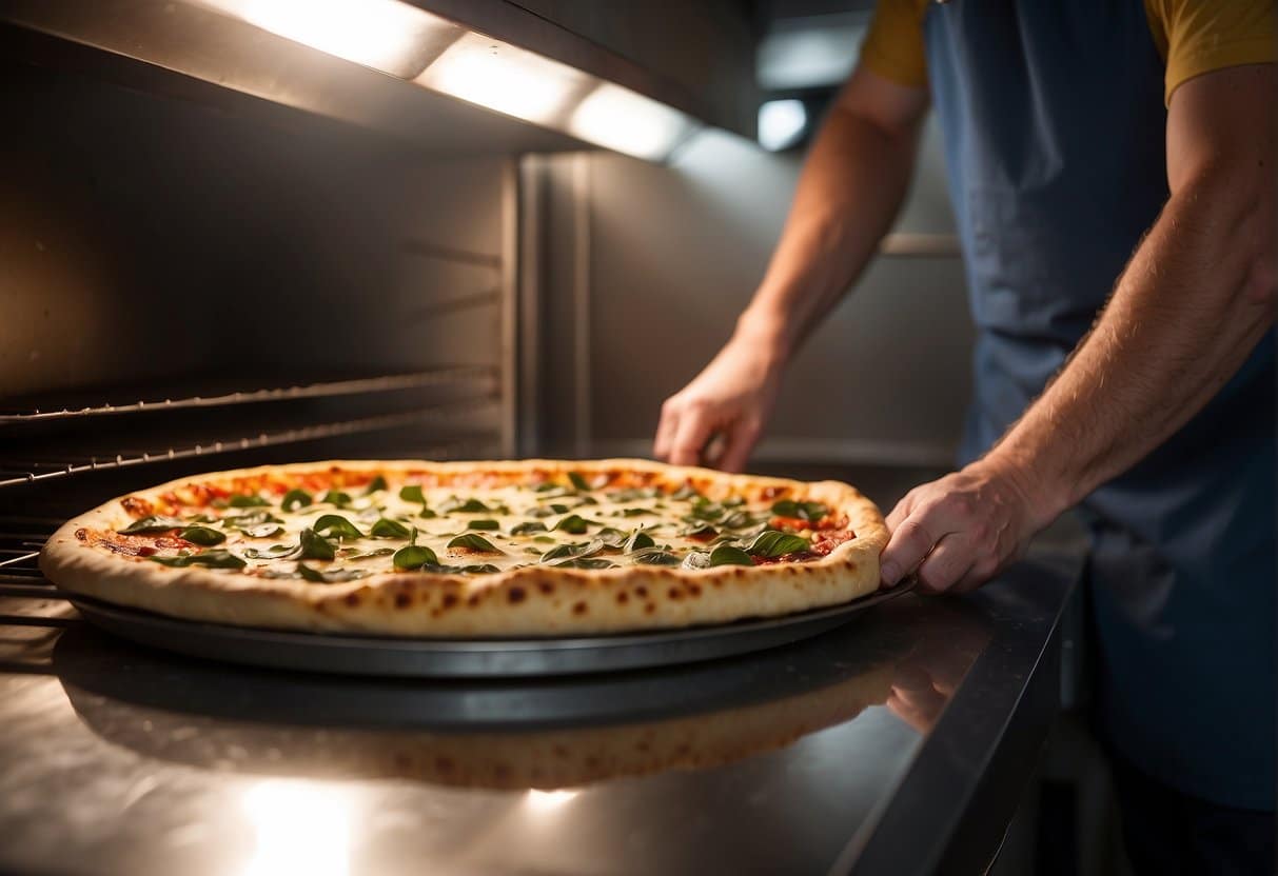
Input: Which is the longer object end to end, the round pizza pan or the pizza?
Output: pizza
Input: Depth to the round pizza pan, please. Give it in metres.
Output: 0.907
